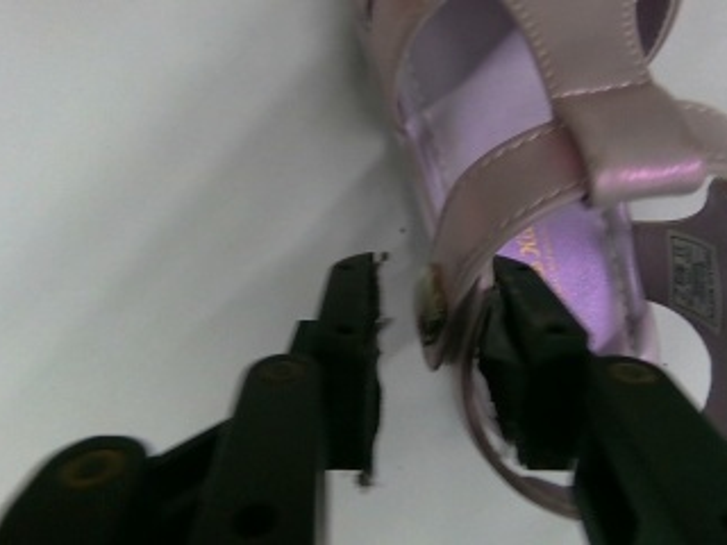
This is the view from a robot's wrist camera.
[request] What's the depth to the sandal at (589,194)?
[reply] approximately 7.2 centimeters
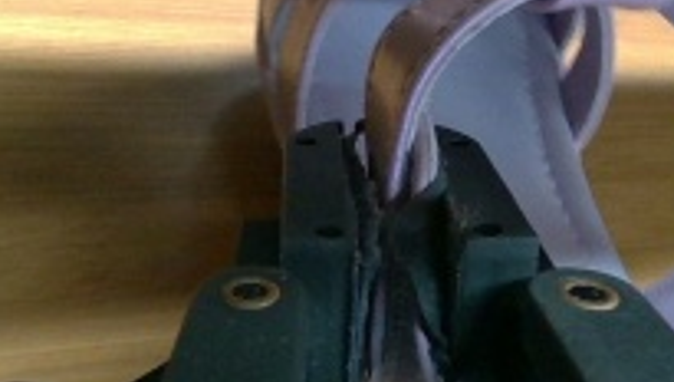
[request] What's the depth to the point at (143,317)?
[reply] approximately 13.1 centimeters
